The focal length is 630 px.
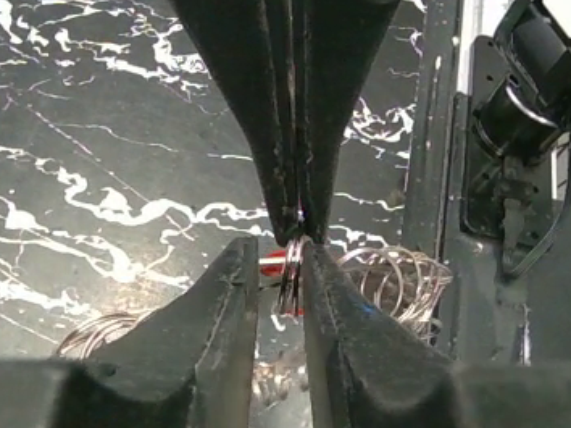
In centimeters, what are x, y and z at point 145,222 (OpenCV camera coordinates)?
(-9.5, 0.5, 43.1)

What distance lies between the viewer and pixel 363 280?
1.435 ft

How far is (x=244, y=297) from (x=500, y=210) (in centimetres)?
39.9

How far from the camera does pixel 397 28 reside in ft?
1.808

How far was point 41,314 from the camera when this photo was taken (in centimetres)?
39.2

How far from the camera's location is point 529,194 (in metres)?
0.484

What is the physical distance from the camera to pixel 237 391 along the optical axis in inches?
4.34

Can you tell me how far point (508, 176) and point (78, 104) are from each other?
331 millimetres

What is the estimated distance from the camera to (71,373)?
1.66 inches

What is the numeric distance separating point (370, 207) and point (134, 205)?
0.168 metres

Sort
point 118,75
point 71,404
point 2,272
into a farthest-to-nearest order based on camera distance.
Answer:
1. point 118,75
2. point 2,272
3. point 71,404

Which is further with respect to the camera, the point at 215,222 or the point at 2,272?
the point at 215,222

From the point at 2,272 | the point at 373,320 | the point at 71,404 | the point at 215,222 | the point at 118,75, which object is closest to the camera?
the point at 71,404

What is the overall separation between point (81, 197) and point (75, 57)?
0.405 feet

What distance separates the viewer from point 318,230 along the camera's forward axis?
0.480ft

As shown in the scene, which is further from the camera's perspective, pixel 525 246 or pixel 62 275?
pixel 525 246

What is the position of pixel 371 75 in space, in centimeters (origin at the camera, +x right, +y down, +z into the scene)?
(7.2, -11.6, 52.1)

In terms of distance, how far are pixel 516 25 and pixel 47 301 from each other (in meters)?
0.349

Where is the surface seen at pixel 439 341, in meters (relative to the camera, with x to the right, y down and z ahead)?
(0.104, 0.086, 0.432)

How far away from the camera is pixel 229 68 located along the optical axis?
0.108 meters

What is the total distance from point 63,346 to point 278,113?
316 mm

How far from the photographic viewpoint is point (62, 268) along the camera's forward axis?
1.336ft

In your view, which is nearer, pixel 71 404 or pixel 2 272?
pixel 71 404
